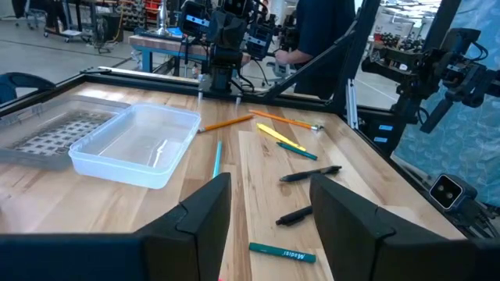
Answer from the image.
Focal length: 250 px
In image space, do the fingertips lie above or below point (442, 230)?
above
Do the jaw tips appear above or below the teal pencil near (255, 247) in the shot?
above
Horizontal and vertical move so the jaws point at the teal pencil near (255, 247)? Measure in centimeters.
left by 0.6, down by 14.8
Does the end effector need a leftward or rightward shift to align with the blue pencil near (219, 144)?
left
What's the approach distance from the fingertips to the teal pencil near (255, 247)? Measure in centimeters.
12.6
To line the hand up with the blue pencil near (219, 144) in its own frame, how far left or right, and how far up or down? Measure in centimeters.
left by 7.3, down by 11.4
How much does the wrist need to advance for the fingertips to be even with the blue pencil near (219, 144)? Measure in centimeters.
36.3
